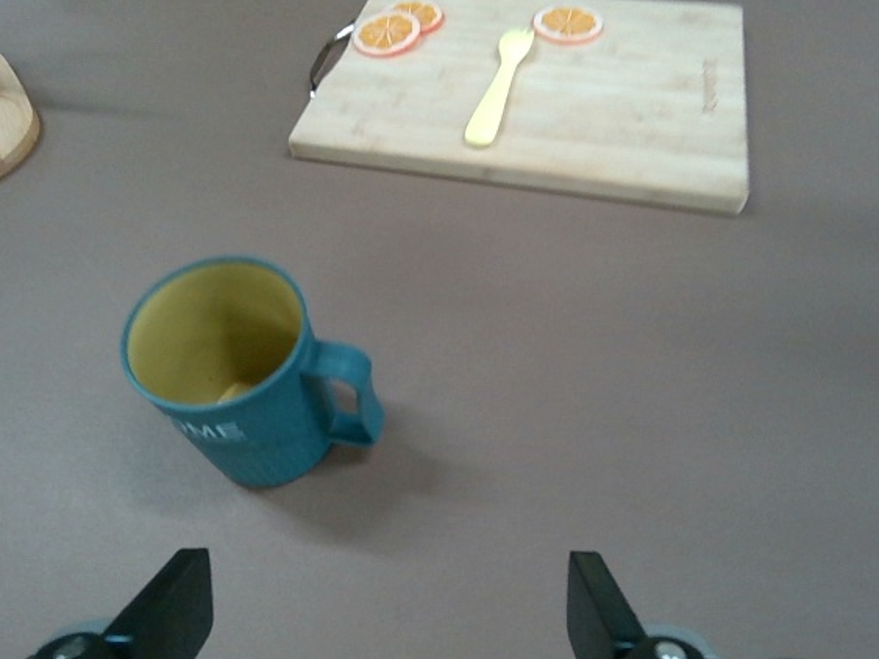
From the camera's perspective, if the gripper moves sideways to knock the cup aside, is the gripper side closest to the cup its right or left?
(1) left (2) right
(1) left
If this photo were flipped left to right, which half would the cup appear in, right or left?
(1) right (2) left
(1) right
